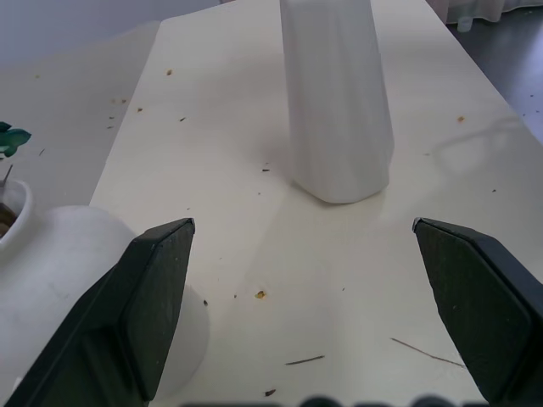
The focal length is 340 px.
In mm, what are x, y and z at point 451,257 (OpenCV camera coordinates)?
(45, 13, 83)

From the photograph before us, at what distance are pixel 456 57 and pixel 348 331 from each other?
29.8 cm

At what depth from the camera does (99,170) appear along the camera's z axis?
0.363 metres

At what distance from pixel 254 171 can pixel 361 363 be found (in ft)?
0.586

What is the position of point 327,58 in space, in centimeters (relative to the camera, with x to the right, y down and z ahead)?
(2.8, -7.7, 17.3)

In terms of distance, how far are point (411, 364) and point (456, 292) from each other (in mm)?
122

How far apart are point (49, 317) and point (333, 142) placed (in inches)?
6.63

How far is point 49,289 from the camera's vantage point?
4.83 inches

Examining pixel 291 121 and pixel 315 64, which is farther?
pixel 291 121

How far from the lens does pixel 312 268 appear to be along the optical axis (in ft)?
0.755

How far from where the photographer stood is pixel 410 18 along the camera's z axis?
0.400 m

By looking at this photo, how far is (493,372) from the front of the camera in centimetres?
6.9

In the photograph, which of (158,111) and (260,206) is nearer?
(260,206)

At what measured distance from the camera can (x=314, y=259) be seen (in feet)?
0.769

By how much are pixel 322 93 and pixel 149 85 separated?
353 mm

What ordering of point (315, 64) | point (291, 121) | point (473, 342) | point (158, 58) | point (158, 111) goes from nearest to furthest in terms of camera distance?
point (473, 342) → point (315, 64) → point (291, 121) → point (158, 111) → point (158, 58)

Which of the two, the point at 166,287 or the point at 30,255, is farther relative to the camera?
the point at 30,255

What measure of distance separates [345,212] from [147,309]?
0.201m

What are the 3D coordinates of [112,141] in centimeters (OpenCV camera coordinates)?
(-19.0, -7.6, 39.5)

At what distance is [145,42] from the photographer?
565 mm

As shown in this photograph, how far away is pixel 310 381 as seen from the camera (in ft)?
0.617

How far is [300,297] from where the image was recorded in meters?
0.220

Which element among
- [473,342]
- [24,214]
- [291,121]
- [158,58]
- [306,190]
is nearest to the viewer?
[473,342]
